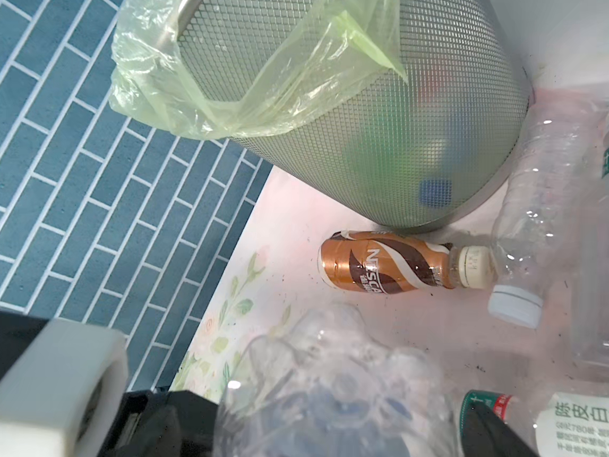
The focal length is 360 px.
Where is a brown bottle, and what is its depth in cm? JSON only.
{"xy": [366, 261], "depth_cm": 32.3}
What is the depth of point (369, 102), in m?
0.24
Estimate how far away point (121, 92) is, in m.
0.21
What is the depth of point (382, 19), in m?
0.20
